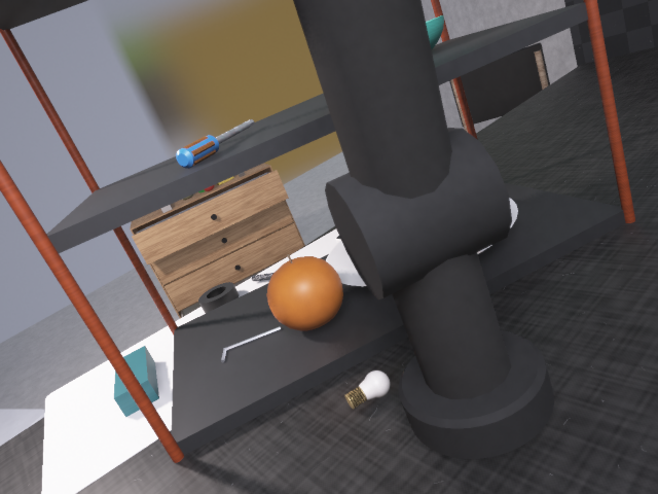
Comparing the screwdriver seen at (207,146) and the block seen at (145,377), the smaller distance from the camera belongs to the screwdriver.
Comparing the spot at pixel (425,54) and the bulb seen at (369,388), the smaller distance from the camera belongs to the spot at pixel (425,54).
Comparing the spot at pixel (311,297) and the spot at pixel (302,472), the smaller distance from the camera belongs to the spot at pixel (302,472).
